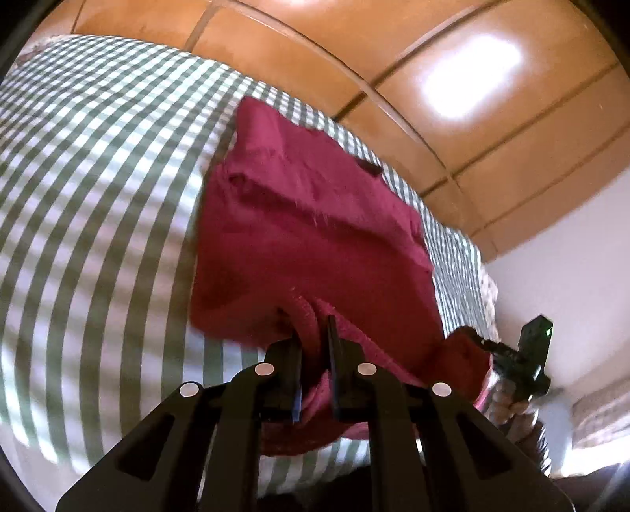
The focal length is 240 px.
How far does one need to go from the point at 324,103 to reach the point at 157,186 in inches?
17.10

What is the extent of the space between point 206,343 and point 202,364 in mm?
18

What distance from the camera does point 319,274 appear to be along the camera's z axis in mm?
253

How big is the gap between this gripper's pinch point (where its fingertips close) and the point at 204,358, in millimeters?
105

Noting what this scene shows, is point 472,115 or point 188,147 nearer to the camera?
point 188,147

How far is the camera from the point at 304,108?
439 mm

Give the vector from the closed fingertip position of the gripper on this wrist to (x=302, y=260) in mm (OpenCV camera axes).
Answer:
(-14, -39, 118)

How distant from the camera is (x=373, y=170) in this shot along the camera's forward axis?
45.9 centimetres

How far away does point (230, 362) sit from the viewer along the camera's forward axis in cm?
17.9

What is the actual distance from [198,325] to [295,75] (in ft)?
1.673

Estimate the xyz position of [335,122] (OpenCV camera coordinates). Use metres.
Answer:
(0.045, -0.341, 0.513)

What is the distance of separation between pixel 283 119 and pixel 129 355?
36.3 centimetres

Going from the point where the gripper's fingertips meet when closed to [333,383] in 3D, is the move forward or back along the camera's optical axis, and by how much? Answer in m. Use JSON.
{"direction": "back", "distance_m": 0.056}

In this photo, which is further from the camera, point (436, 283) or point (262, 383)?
point (436, 283)

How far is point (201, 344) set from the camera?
173 millimetres

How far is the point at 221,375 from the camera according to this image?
171 millimetres

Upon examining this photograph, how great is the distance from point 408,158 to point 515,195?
19.72 inches

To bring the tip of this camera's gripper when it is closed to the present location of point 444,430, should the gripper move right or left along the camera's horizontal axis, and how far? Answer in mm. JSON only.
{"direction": "right", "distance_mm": 35}

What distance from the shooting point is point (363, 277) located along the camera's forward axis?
0.293 meters

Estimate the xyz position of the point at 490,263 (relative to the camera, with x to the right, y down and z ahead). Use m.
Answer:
(0.947, -0.002, 1.082)

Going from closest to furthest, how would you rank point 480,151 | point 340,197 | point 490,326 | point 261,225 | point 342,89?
point 261,225
point 340,197
point 342,89
point 480,151
point 490,326

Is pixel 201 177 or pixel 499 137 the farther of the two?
pixel 499 137

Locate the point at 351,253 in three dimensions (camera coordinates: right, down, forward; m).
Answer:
(0.043, -0.014, 0.300)

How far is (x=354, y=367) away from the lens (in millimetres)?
80

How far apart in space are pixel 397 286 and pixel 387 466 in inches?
11.83

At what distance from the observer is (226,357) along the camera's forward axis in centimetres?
18.0

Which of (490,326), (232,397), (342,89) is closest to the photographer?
(232,397)
